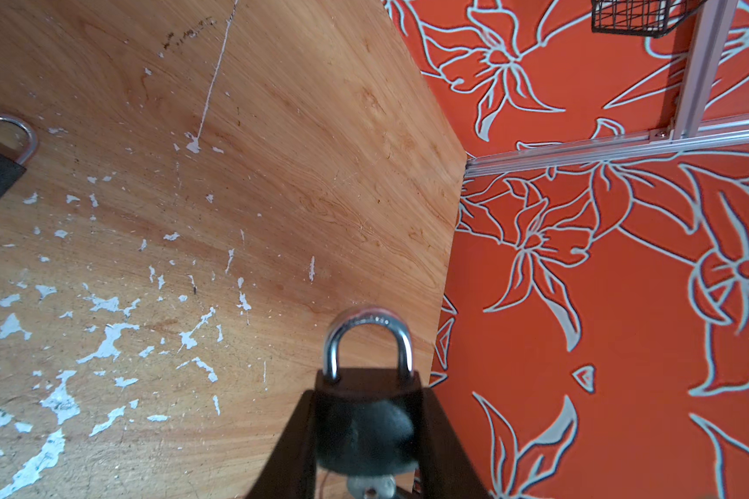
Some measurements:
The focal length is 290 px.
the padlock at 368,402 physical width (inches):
1.2
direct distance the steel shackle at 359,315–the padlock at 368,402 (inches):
0.8
